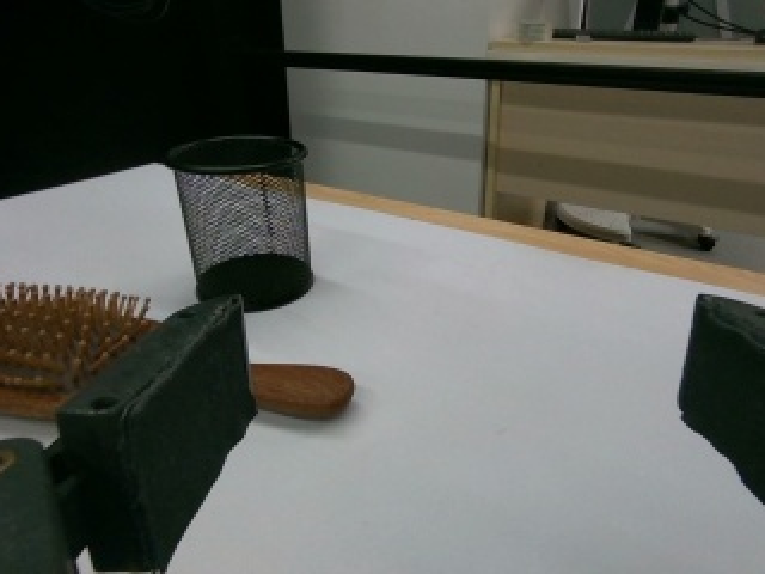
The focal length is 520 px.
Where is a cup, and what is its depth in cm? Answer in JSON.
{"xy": [240, 173], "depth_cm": 30.0}
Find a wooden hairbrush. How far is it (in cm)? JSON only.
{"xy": [17, 340], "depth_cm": 26.8}
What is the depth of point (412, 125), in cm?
161.4
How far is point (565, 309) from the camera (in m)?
0.351
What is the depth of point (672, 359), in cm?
29.9
